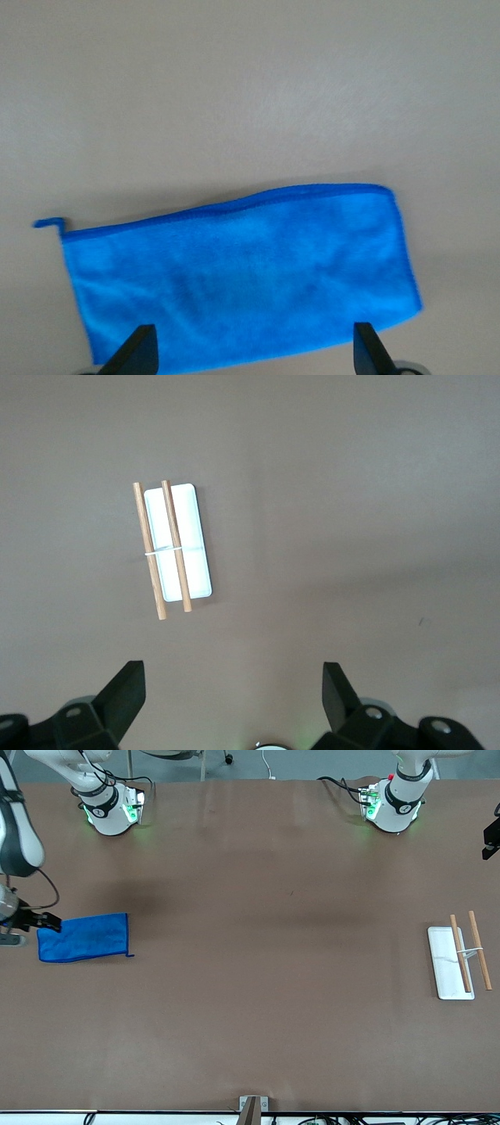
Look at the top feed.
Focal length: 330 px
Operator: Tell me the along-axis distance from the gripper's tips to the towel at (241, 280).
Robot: 11.6 centimetres
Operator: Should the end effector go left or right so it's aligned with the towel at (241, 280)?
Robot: left
